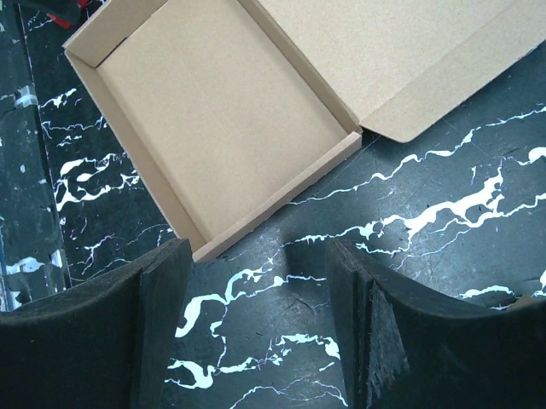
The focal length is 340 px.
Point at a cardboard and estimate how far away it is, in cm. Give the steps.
Position in the image: (224, 132)
Edge pixels: (129, 153), (273, 44)
Size in the image = √((273 − 129)² + (153 − 44)²) = 181 px
Real size ≈ 13.2 cm
Distance from the camera = focal length × real size / size in the image = 340 × 13.2 / 181 = 24.8 cm
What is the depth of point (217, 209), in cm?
24.7
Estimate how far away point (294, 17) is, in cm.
20.9
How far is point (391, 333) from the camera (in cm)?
7.3
